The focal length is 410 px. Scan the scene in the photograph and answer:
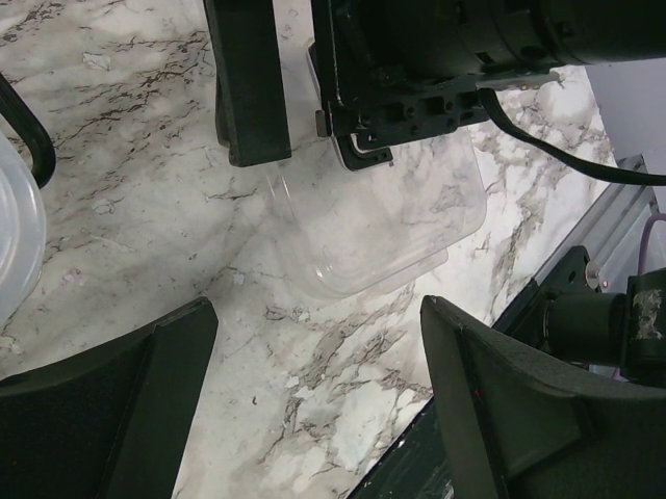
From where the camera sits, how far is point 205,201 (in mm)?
213

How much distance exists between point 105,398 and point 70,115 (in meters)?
0.16

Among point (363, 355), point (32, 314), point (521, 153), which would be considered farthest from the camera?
point (521, 153)

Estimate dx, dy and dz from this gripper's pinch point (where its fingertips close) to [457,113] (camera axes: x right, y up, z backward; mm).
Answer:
(57, 77, -18)

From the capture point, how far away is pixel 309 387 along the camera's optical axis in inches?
9.46

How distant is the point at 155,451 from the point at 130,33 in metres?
0.19

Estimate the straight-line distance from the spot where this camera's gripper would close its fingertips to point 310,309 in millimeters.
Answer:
97

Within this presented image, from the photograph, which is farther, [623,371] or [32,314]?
[623,371]

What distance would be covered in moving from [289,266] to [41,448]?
0.589 ft

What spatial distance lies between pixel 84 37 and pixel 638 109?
0.58m

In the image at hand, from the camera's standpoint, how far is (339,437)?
0.819 feet

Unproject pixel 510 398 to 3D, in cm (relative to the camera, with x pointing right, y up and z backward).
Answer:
(3.3, -2.7, -7.6)

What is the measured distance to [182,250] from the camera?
0.20 metres

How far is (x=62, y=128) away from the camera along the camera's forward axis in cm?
18.0

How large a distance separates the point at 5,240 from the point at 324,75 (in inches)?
3.85

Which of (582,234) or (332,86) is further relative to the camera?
(582,234)

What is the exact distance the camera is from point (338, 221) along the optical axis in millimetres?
260

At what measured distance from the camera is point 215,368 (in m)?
0.21

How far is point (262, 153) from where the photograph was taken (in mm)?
142

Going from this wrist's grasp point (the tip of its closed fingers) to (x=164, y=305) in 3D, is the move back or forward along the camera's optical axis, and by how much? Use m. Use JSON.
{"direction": "forward", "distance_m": 0.050}

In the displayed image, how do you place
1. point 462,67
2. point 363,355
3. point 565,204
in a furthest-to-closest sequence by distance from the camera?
point 565,204 → point 363,355 → point 462,67

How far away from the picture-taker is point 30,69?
0.572 ft

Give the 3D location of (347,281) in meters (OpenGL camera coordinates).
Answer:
(0.006, -0.017, -0.261)

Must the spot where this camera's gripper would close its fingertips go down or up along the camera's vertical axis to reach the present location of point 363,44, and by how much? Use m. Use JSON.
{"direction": "up", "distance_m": 0.084}

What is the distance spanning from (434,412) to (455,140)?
212mm

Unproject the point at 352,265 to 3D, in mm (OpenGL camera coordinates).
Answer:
(10, -7, -264)

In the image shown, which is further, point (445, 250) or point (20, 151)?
point (445, 250)
